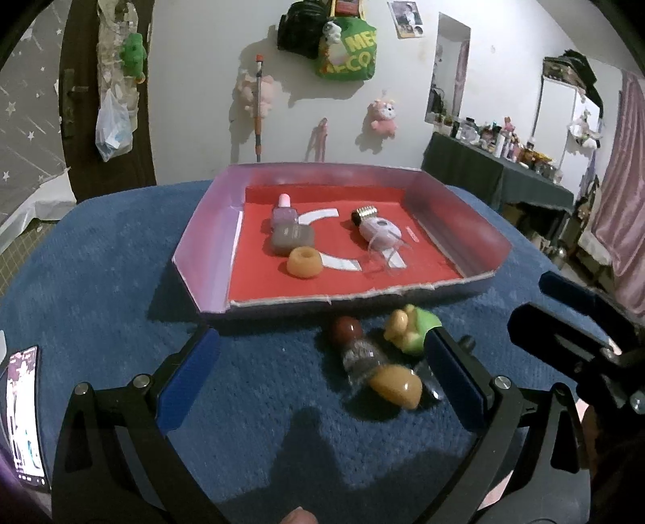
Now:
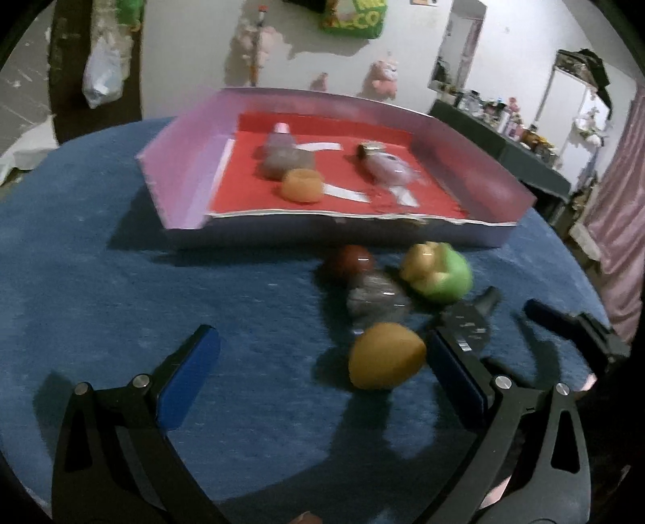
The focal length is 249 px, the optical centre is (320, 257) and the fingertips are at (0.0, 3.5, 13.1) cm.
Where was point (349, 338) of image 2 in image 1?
[343, 387]
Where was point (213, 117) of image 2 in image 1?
[224, 194]
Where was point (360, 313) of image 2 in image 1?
[352, 369]
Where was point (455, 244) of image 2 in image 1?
[438, 299]
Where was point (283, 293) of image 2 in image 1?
[292, 355]
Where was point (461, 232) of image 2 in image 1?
[439, 293]
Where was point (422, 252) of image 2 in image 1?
[399, 317]
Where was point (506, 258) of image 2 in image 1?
[489, 303]
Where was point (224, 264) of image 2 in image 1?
[244, 334]
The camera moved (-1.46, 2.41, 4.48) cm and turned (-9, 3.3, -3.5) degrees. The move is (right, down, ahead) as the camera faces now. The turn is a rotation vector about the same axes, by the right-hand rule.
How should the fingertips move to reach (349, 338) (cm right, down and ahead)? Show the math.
Match in image 1: (343, 387)
Lens distortion: significant, but it mostly cancels in the depth
Corrected for the turn = (343, 387) rotated by (9, -3.3, 3.5) degrees = (321, 341)
Parallax in x = 321 - 349 = -28 px
Pixels from centre = 321 - 320 = 1 px
Depth = (focal length · move right - pixels from centre · move ahead) / parallax = (249 · (-1.46) - 1 · 4.48) / (-28) = (-363.54 - 4.48) / (-28) = -368.02 / (-28) = 13.1 cm
Right of the camera ≈ 1.6 cm
Down from the camera ≈ 4.4 cm
From the fingertips = (right, down, depth) - fingertips = (1.6, 4.4, 13.1) - (0.0, 3.5, 13.1) = (1.6, 0.9, 0.0) cm
Is that point where the fingertips would close? yes
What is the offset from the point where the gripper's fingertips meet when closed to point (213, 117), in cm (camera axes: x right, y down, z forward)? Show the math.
Match in image 1: (224, 194)
Lens distortion: too large to triangulate
Depth by eye ≈ 24.5 cm
Right of the camera ≈ -12.8 cm
Down from the camera ≈ -16.8 cm
From the fingertips = (right, down, depth) - fingertips = (-12.8, -16.8, 24.5) - (0.0, 3.5, 13.1) = (-12.8, -20.3, 11.4) cm
Is that point where the fingertips would close? no
